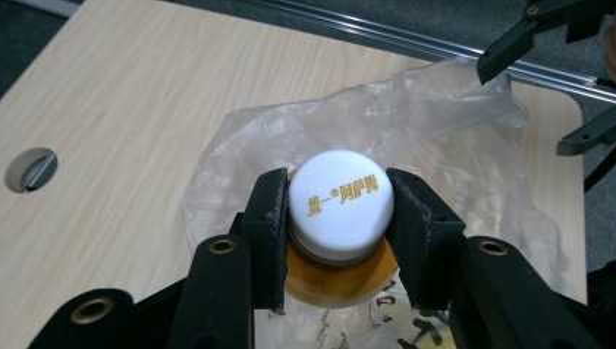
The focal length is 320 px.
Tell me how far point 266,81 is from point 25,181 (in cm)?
26.1

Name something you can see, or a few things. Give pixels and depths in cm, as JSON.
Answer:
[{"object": "white cap", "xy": [341, 204], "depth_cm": 9.1}]

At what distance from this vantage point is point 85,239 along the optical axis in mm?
285

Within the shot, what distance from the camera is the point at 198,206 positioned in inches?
9.59

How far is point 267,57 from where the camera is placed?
363 mm

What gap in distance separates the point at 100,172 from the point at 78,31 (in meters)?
0.202

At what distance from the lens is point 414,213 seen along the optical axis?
82 mm

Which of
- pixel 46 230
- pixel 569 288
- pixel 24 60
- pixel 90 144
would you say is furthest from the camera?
pixel 24 60

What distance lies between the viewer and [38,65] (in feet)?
1.198

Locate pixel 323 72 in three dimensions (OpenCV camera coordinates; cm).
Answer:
(1.7, -11.3, 35.4)

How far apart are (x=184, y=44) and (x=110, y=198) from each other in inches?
7.68

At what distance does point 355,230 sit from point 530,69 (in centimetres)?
129.6

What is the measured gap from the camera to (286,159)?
27.0 centimetres

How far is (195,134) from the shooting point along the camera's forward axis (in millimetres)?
325

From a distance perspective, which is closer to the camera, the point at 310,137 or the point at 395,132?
the point at 310,137

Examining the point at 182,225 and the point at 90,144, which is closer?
the point at 182,225

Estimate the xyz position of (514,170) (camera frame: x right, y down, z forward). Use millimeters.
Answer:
(187, -3, 286)

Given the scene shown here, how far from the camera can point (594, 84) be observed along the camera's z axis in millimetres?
1026
